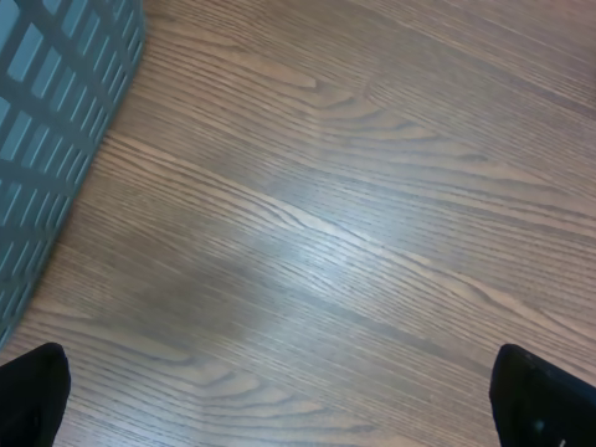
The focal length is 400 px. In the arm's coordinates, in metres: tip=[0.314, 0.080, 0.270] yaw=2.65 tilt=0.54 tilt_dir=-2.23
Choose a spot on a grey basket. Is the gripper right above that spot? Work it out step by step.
Grey basket: pixel (5, 72)
Going straight down, the gripper lands at: (241, 284)
Gap right in the picture: about -0.111 m
Gap up in the picture: about 0.106 m
Picture right, in the arm's axes = (cos(yaw), sin(yaw)) = (cos(2.65), sin(2.65)) = (-0.882, 0.472)
Picture up, in the arm's axes = (-sin(yaw), cos(yaw)) = (-0.472, -0.882)
Move = gap right * picture right + gap up * picture up = -0.111 * (-0.882, 0.472) + 0.106 * (-0.472, -0.882) = (0.048, -0.146) m
New position = tip + move = (0.314, 0.080) + (0.048, -0.146) = (0.362, -0.066) m
Length of the move = sqrt(0.048^2 + (-0.146)^2) = 0.154 m
Lined up (within 0.02 m)? 0.154 >= 0.02, so no
